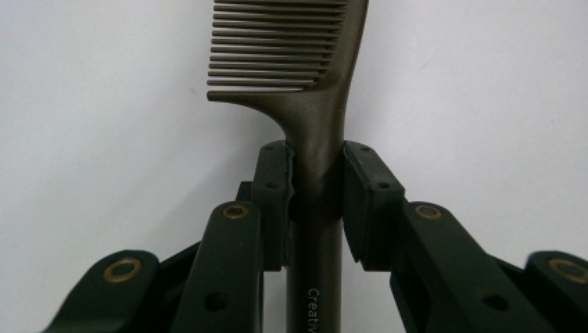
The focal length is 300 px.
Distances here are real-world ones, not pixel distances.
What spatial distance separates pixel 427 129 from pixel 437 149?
10 mm

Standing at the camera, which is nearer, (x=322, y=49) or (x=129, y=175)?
(x=322, y=49)

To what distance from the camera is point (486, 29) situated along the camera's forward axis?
0.487 ft

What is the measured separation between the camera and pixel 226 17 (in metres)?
0.084

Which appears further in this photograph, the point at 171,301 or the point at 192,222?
the point at 192,222

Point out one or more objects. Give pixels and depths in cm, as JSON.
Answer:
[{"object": "comb", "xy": [305, 83], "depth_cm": 8.7}]

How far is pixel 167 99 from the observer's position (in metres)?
0.137

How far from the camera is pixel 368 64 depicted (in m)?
0.143

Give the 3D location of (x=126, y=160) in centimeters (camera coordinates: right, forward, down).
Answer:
(-7.4, 13.2, -0.3)

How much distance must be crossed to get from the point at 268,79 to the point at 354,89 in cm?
6.6

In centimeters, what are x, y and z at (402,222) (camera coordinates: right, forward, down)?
(2.6, 7.3, 1.4)

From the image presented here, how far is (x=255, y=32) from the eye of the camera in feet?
0.276

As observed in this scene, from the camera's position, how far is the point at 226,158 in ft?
0.440

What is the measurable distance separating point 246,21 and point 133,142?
0.267 ft

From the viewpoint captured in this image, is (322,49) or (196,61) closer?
(322,49)

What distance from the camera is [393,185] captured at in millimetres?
77

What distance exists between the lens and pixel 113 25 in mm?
140
